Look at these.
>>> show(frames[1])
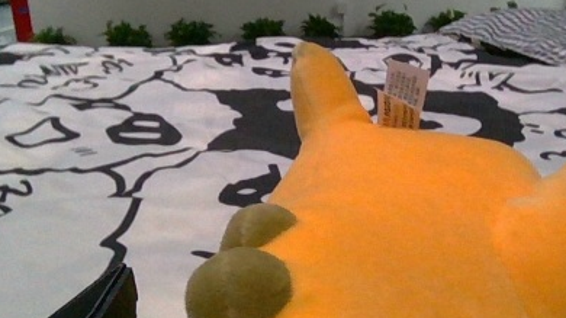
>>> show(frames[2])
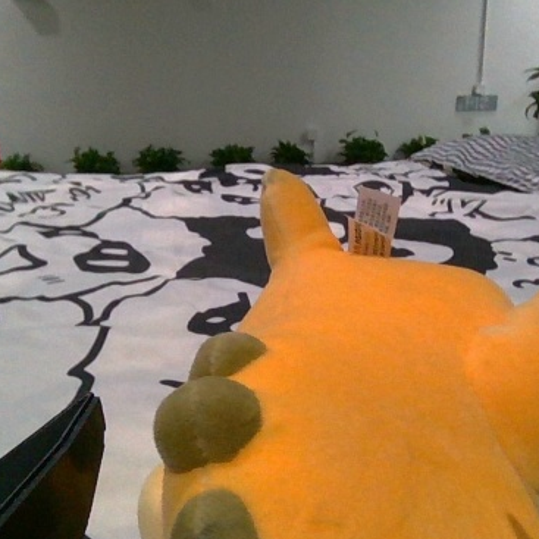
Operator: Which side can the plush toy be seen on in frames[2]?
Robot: right
